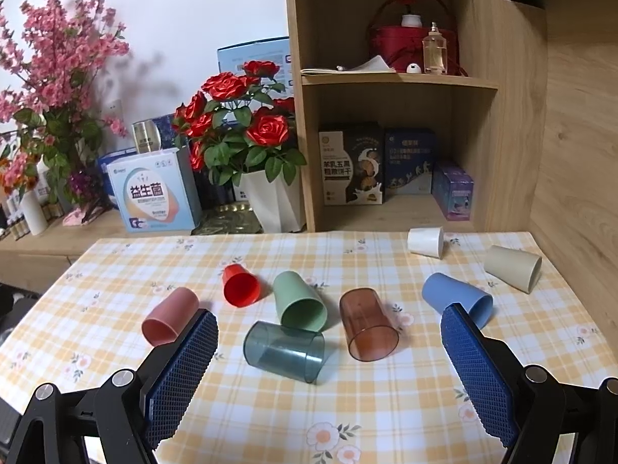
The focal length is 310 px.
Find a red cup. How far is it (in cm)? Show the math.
Position in the image: (239, 285)
Opposite edges: (241, 265), (241, 307)
Size in pixels = 307 − 265 = 42 px
Physical size ≈ 7.5 cm
Distance = focal length × physical size / size in pixels = 310 × 7.5 / 42 = 55.4 cm
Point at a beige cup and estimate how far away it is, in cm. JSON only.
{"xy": [513, 268], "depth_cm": 49.7}
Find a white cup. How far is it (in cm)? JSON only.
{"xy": [426, 242], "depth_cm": 60.7}
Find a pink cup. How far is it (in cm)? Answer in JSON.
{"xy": [170, 316], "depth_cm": 42.2}
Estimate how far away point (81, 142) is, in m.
1.002
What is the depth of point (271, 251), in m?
0.690
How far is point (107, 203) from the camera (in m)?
1.075
